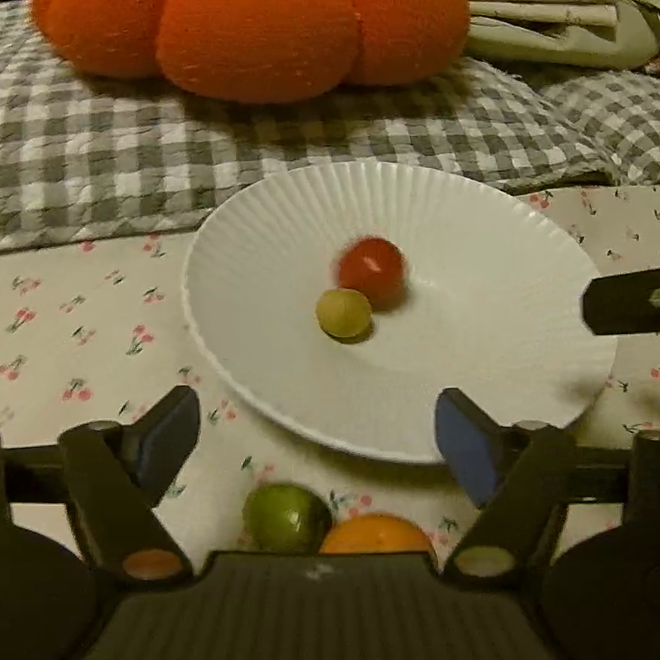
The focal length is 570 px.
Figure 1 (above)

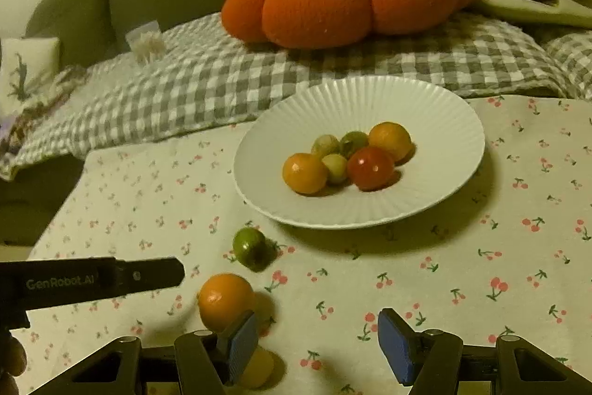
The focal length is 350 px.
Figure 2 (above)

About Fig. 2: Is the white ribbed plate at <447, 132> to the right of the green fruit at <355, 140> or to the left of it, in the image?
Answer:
right
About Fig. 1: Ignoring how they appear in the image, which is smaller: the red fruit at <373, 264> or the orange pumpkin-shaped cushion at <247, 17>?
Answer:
red fruit
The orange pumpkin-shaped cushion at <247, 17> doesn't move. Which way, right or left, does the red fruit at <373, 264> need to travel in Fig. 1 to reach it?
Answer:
left
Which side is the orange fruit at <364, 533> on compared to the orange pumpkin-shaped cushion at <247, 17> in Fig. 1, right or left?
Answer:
right
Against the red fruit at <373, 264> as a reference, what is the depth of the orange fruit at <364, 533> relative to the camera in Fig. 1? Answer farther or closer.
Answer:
closer
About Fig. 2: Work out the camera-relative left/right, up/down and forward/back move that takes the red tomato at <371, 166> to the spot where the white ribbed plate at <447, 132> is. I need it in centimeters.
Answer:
right 7.0, up 3.5, forward 1.7
